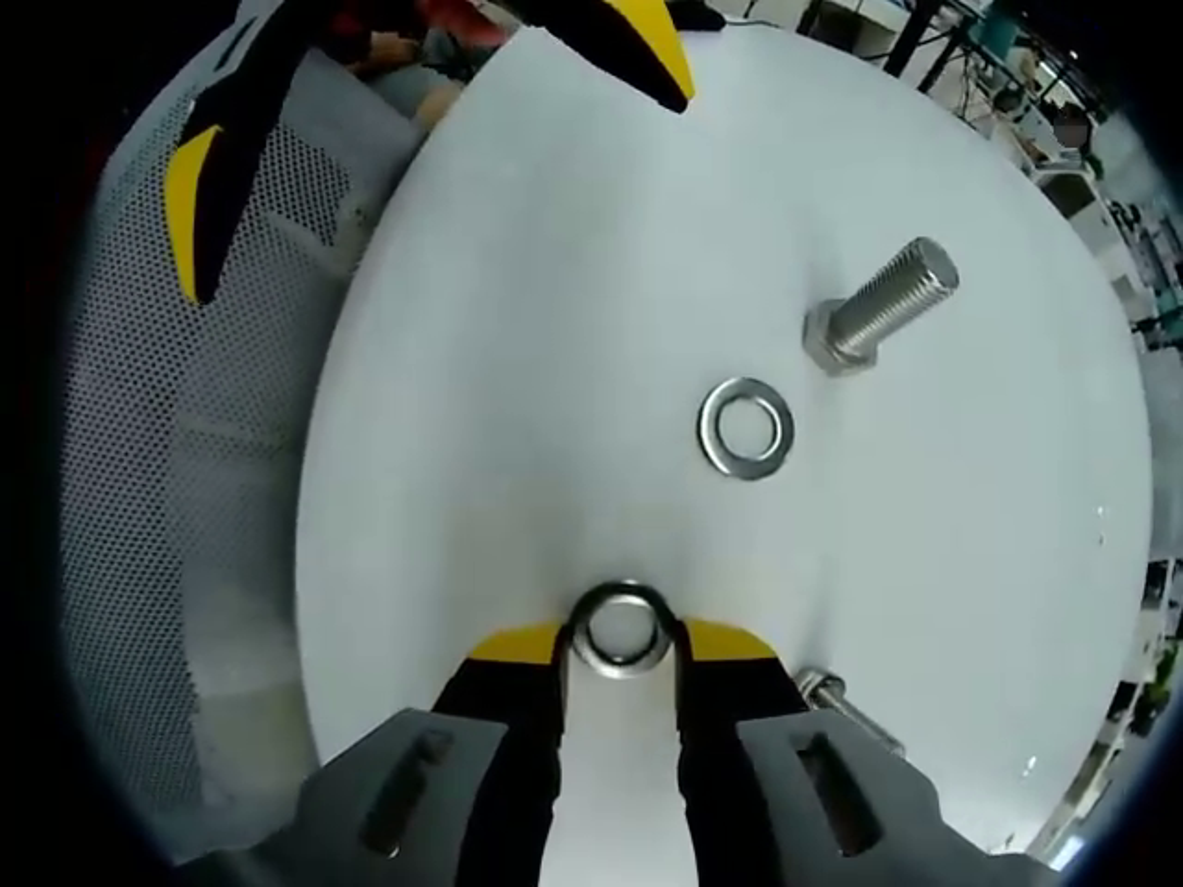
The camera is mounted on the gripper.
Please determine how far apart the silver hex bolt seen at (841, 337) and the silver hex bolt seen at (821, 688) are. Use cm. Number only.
12.6

